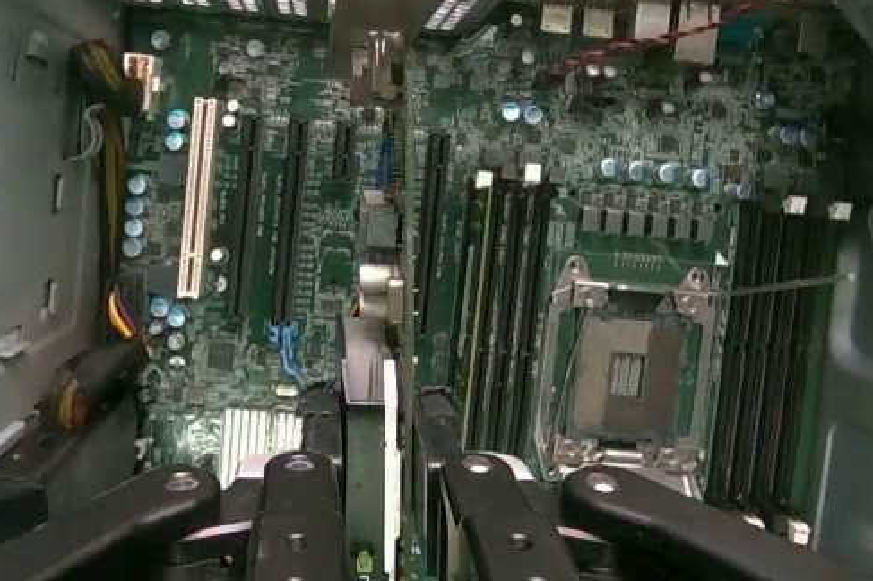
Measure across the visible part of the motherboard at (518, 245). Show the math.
True span ≈ 31.7 cm
Opposite edges: (126, 224), (831, 262)
Span in the image = √((831 − 126)² + (262 − 224)²) = 706 px
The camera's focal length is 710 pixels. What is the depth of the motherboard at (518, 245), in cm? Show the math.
Depth = focal length × true span / span in the image = 710 × 31.7 / 706 = 31.9 cm
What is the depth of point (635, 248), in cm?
31.7
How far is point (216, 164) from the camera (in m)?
0.311
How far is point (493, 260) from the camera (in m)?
0.313
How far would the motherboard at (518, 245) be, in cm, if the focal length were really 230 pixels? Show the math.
Depth = focal length × true span / span in the image = 230 × 31.7 / 706 = 10.3 cm
